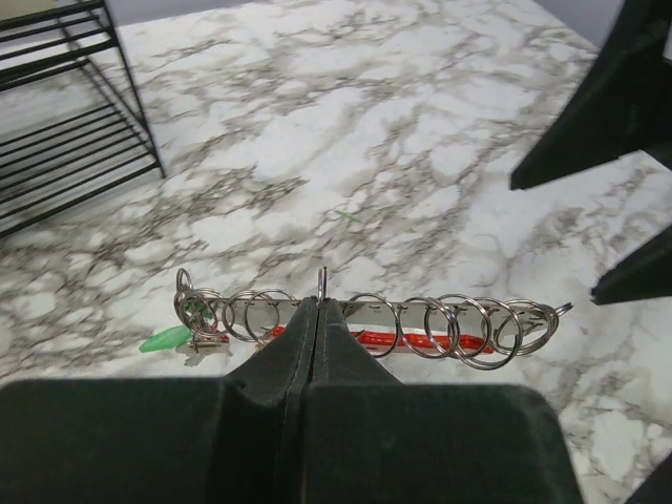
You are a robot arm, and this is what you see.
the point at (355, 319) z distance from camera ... 17 cm
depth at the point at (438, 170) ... 46 cm
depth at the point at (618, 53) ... 20 cm
